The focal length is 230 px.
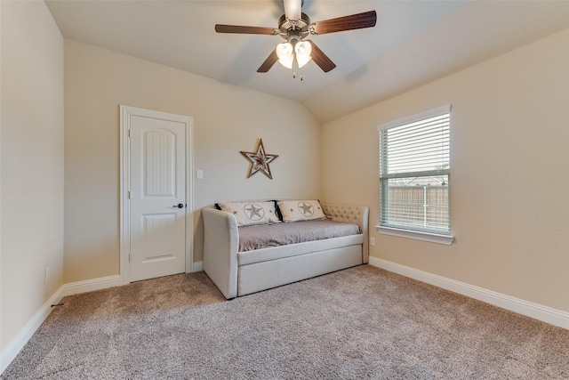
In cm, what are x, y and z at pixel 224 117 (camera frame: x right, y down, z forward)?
(-87, -106, 328)

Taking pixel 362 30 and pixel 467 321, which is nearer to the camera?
pixel 467 321

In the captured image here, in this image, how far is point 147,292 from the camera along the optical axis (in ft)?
7.85

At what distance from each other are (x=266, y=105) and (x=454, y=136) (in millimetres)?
2581

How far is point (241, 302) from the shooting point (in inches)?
86.4

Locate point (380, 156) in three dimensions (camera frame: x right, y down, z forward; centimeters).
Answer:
(137, -48, 319)

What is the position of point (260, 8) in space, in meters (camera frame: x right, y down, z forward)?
(-0.21, -1.58, 1.96)

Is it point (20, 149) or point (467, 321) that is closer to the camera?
point (20, 149)

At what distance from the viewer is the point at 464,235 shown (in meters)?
2.36

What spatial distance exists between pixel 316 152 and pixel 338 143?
482 mm

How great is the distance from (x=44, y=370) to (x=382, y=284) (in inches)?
112

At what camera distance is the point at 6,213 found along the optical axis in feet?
4.63

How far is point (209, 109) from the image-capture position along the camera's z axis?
10.3ft

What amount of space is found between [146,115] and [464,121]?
3.57 meters

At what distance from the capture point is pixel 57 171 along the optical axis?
2.16m

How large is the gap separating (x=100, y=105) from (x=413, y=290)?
3980 millimetres

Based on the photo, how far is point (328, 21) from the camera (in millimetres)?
1676

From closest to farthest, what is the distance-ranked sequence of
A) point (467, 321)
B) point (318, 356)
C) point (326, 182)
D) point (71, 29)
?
point (318, 356), point (467, 321), point (71, 29), point (326, 182)

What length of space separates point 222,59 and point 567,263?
3802 mm

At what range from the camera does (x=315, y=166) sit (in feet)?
13.9

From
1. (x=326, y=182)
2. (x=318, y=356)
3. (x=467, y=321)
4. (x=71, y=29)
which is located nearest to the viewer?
(x=318, y=356)

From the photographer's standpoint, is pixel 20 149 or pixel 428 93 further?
pixel 428 93

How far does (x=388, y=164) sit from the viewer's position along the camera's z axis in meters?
3.12
